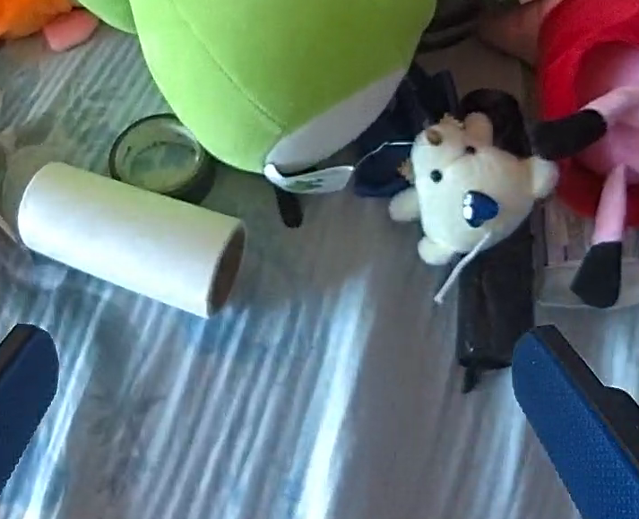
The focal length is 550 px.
Point <400, 388> lies at roughly 23.7cm from the camera.
Point <71, 25> lies at roughly 31.8cm from the camera.
Point <609, 423> lies at roughly 7.9cm from the camera.
Point <433, 313> lies at roughly 25.2cm from the camera.
Point <125, 68> lies at roughly 31.1cm from the camera.
Point <203, 21> lies at roughly 18.7cm from the camera.
The distance from the camera to point <185, 78> is 20.4cm.
